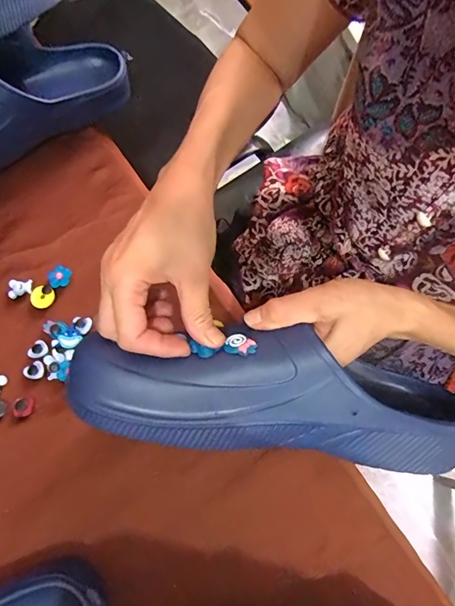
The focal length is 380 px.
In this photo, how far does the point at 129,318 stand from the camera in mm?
235

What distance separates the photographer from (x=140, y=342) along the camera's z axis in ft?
0.797

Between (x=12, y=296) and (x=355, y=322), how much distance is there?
1.145 ft

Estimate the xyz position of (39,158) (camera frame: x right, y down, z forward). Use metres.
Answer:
(-0.231, -0.178, 0.467)

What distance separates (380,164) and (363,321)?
0.397 feet

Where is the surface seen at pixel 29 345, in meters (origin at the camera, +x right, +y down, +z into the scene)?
(-0.209, 0.046, 0.397)

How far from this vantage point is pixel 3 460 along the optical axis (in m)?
0.360

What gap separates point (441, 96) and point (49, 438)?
1.351ft

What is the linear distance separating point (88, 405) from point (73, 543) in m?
0.179

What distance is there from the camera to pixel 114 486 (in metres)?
0.356

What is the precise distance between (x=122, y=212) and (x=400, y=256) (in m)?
0.307

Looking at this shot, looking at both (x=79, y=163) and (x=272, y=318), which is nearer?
(x=272, y=318)

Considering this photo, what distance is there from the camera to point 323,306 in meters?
0.255

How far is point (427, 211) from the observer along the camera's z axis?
0.278m

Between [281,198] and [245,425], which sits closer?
[245,425]

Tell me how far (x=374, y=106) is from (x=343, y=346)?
6.48 inches

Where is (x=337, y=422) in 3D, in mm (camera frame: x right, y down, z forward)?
(76, 82, 262)

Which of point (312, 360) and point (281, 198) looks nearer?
point (312, 360)

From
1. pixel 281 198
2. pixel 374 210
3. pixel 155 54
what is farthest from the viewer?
pixel 155 54

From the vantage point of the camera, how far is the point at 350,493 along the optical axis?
1.164 feet

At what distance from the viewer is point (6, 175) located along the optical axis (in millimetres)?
461

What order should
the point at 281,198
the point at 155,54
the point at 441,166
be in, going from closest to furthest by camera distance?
1. the point at 441,166
2. the point at 281,198
3. the point at 155,54

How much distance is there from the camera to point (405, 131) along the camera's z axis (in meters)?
0.262
